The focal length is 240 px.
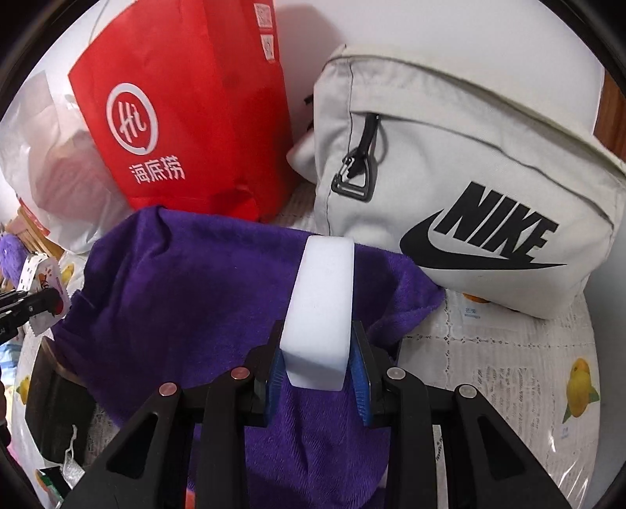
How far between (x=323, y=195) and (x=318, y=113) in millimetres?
72

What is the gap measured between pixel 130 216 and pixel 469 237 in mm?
367

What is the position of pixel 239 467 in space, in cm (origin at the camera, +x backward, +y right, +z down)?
(-4.2, -1.9, 4.9)

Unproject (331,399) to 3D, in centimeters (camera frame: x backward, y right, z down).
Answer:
(-14.4, 0.9, 8.9)

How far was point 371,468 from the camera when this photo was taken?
0.094 m

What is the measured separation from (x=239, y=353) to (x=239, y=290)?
0.189 ft

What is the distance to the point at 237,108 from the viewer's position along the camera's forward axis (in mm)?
151

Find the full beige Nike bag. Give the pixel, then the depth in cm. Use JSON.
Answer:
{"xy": [470, 188], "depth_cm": 12.6}

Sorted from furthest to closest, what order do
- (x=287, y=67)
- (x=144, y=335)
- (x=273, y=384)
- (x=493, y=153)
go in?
(x=287, y=67)
(x=144, y=335)
(x=493, y=153)
(x=273, y=384)

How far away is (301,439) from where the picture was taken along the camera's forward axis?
0.422 ft

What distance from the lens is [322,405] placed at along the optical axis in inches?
5.60

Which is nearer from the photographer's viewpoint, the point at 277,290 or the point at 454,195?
the point at 454,195

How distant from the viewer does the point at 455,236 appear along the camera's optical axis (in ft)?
0.473

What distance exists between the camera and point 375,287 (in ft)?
0.573

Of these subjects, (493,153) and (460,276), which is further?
(460,276)

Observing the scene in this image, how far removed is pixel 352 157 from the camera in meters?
0.162

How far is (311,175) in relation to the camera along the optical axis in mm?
217

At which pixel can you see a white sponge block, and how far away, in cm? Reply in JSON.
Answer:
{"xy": [323, 302], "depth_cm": 11.1}

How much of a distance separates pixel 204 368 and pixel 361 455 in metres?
0.131
